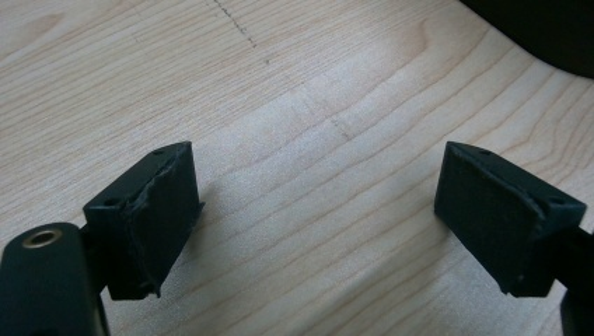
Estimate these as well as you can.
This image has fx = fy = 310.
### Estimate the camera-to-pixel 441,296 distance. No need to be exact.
I'd estimate 0.09 metres.

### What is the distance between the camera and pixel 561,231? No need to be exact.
That's 0.06 metres.

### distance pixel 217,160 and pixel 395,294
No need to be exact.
I get 0.07 metres.

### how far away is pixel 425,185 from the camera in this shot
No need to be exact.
Approximately 0.10 metres.

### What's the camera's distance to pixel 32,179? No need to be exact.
0.10 metres or so.

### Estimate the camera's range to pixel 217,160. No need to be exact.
Around 0.11 metres.

